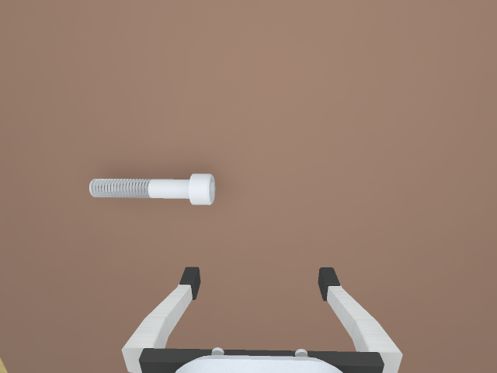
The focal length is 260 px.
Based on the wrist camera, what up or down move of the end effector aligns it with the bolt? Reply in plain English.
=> Seen from the wrist camera, the bolt sits off the gripper axis vertically, at 1.9cm up.
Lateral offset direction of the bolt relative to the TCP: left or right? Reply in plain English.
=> In this image, the bolt sits on the gripper's left.
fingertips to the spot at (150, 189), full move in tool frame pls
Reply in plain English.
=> The three-part move needed to put the fingertips on the spot at (150, 189) is 10.6cm to the left, 1.8cm up and 9.7cm forward.
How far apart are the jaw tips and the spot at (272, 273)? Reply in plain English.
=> The distance separating the spot at (272, 273) from the fingertips is 15.1cm.
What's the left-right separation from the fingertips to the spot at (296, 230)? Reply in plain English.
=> The lateral move that lines the hand up with the spot at (296, 230) is 4.2cm to the right.
